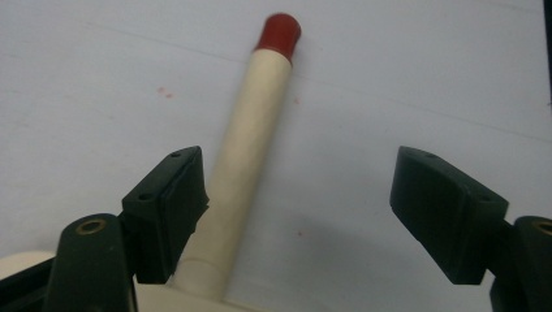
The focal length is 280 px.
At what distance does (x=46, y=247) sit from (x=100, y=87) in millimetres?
88

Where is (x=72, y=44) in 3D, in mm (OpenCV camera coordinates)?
(-124, -68, 171)

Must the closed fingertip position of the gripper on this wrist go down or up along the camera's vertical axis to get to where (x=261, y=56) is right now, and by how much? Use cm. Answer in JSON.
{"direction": "up", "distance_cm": 6.2}

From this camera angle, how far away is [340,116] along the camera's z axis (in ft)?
0.541

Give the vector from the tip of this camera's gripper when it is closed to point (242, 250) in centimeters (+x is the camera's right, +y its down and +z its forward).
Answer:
(-2.4, 3.9, 2.2)

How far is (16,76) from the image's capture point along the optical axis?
0.528 feet

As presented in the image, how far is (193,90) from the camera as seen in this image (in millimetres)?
165

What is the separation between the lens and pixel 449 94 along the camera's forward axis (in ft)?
0.576

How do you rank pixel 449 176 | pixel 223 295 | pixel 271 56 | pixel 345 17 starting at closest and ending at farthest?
1. pixel 449 176
2. pixel 223 295
3. pixel 271 56
4. pixel 345 17

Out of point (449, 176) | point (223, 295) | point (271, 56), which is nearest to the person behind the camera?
point (449, 176)

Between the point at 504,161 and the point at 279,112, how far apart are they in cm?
13.2

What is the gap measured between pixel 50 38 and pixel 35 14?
0.075 feet

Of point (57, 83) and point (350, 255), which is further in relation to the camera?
point (57, 83)

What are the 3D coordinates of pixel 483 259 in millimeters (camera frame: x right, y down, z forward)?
(51, 25, 69)

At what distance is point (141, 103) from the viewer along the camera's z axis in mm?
160

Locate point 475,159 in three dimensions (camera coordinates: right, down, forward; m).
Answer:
(0.114, 0.002, 0.160)

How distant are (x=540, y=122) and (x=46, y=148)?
0.283m

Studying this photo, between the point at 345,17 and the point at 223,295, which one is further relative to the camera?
the point at 345,17

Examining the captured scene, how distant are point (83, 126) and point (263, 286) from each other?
0.126 meters

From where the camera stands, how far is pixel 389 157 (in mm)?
157

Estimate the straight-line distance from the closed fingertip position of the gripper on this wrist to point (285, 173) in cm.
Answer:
3.8

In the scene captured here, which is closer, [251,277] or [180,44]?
[251,277]

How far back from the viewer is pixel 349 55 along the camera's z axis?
18.2 centimetres

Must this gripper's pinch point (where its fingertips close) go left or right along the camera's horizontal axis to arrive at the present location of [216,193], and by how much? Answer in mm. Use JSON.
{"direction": "left", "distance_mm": 37}

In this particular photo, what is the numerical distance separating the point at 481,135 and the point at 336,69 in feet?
0.309

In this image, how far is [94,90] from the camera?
0.527 ft

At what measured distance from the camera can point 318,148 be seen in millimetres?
157
